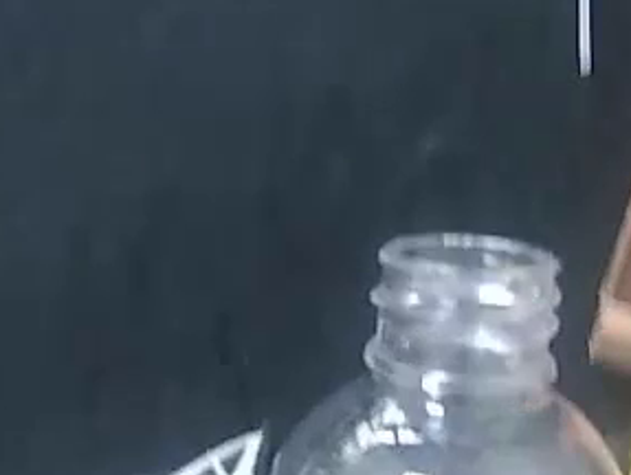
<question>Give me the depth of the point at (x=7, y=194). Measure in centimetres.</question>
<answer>The camera is 36.9 cm from the point at (x=7, y=194).</answer>
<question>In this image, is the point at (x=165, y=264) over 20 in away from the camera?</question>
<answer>no</answer>
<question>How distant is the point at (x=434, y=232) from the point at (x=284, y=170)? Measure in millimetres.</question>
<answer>roughly 57 mm</answer>
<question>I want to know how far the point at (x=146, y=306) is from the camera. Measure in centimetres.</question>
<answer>Depth: 34.3 cm.</answer>
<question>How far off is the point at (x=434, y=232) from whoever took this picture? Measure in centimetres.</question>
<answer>About 32.8 cm from the camera.</answer>
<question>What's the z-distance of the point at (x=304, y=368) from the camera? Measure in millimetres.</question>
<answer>Maybe 323 mm.</answer>
